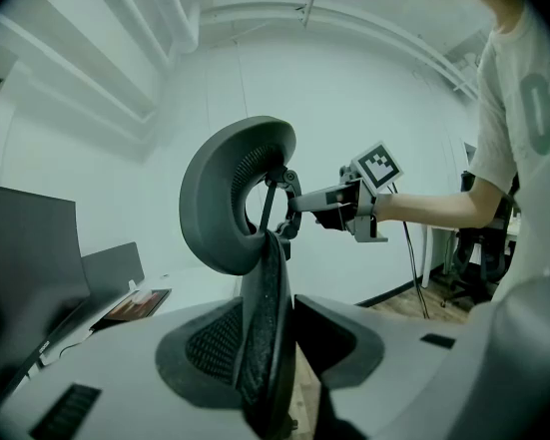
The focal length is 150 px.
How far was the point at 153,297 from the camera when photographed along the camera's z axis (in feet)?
1.628

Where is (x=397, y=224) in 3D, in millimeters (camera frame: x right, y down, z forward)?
(1085, 39, 1135)

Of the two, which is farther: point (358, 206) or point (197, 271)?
point (197, 271)

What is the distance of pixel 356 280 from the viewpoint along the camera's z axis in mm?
1154

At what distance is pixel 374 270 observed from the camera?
45.68 inches

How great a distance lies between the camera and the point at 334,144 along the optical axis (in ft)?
3.421

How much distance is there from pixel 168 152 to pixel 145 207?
442 millimetres

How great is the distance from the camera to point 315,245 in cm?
109.2

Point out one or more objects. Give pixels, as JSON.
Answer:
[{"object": "backrest", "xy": [266, 316]}]

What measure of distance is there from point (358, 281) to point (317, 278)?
1.289 ft

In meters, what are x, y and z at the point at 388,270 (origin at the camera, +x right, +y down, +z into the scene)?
(1.053, 0.462, 1.174)

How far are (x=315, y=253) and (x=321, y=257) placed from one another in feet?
0.200

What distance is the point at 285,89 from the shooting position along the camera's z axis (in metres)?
0.969

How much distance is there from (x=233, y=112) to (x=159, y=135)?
59.3 centimetres

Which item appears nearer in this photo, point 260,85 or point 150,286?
point 150,286

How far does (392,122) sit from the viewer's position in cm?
106.0

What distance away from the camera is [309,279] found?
1113mm

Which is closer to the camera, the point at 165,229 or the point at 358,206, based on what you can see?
the point at 358,206
